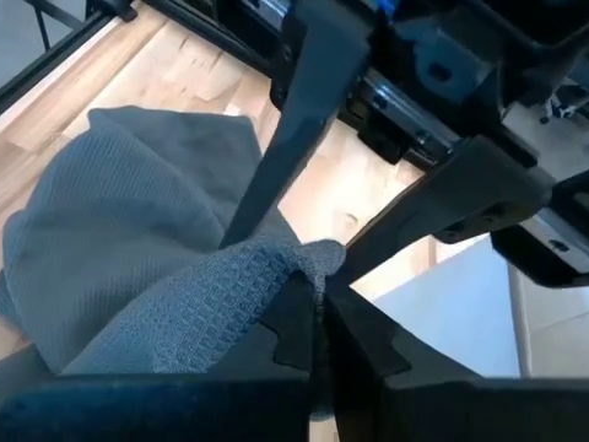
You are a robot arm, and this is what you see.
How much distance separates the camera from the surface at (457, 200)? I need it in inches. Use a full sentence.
The surface at (457, 200) sits 5.0in from the camera.

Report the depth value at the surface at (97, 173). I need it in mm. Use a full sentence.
The distance between the lens and the surface at (97, 173) is 333mm.

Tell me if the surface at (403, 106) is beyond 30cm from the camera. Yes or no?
No

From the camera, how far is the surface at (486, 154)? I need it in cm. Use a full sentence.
The camera sees the surface at (486, 154) at a depth of 11.9cm.

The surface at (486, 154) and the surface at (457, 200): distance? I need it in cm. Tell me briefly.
Straight-line distance, the surface at (486, 154) to the surface at (457, 200): 1.6cm.

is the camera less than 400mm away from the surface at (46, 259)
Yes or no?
Yes

